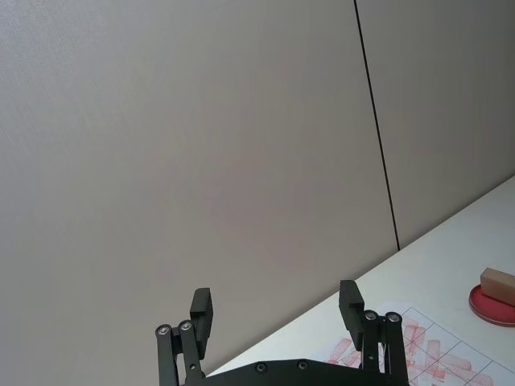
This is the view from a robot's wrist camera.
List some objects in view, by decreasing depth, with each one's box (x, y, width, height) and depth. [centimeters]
1. red plate: [469, 285, 46, 41], 37.5 cm
2. brown wooden block: [480, 268, 35, 38], 37.1 cm
3. white paper sheet: [311, 302, 204, 84], 35.3 cm

